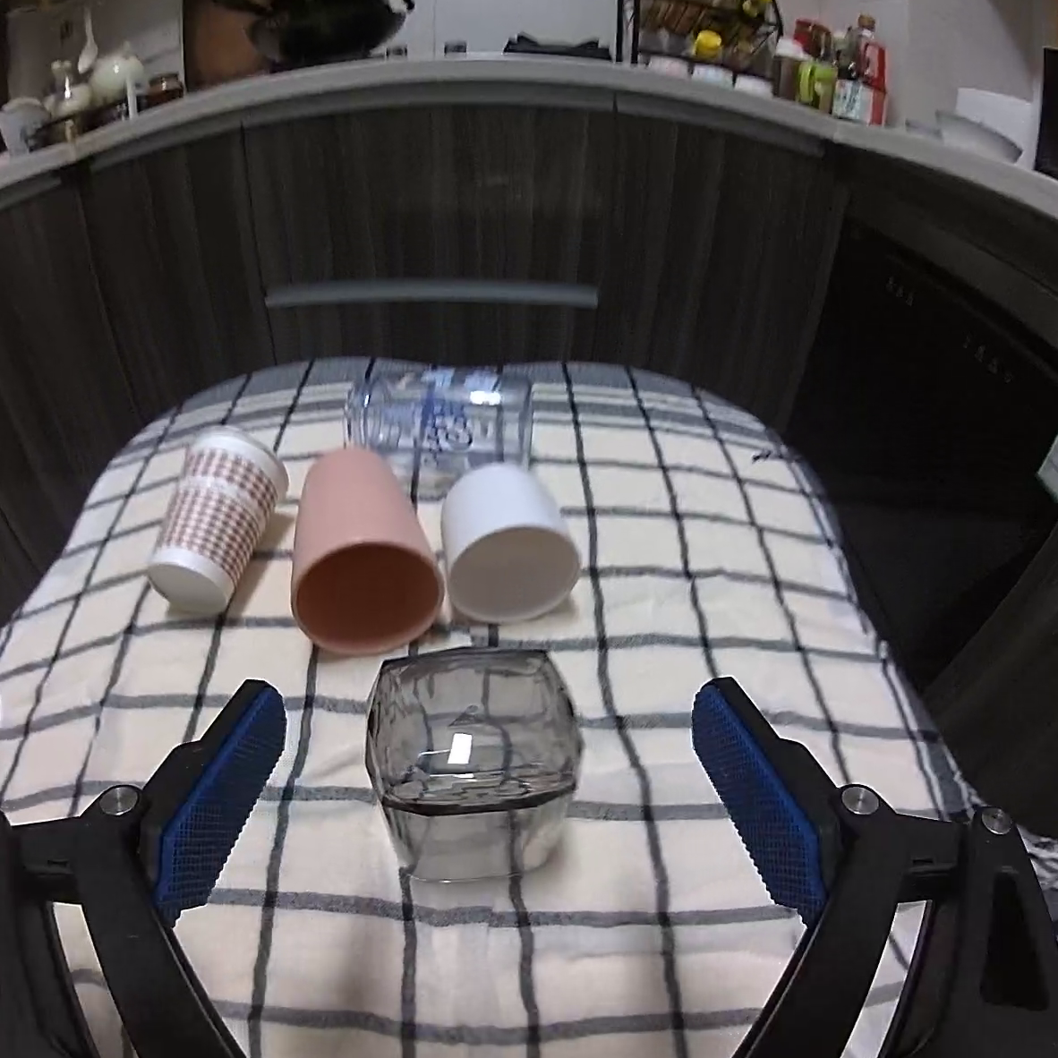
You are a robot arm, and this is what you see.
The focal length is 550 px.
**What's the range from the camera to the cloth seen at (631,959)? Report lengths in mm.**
165 mm

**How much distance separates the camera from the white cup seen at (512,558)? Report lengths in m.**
0.265 m

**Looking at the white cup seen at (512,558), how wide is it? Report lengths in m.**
0.060 m

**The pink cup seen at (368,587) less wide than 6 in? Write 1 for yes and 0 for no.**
1

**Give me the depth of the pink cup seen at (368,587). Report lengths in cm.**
28.0 cm

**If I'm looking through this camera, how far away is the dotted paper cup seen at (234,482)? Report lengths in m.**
0.290 m

